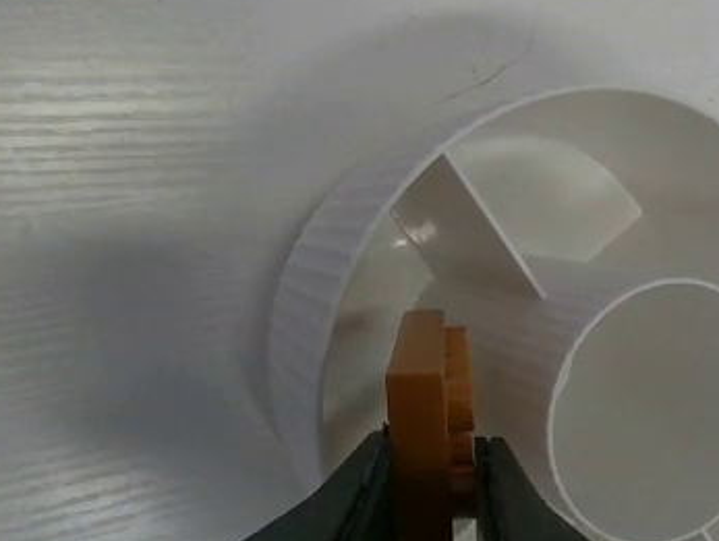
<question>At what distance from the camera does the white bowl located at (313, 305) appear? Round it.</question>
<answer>Roughly 19 centimetres.</answer>
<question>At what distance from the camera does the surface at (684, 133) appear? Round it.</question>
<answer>Roughly 21 centimetres.</answer>
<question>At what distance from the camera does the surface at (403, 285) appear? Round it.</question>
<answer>Roughly 24 centimetres.</answer>
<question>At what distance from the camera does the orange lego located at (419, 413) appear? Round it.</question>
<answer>Roughly 13 centimetres.</answer>
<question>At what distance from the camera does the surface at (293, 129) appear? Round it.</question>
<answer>Roughly 26 centimetres.</answer>
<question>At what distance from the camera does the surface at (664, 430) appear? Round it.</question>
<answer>Roughly 20 centimetres.</answer>
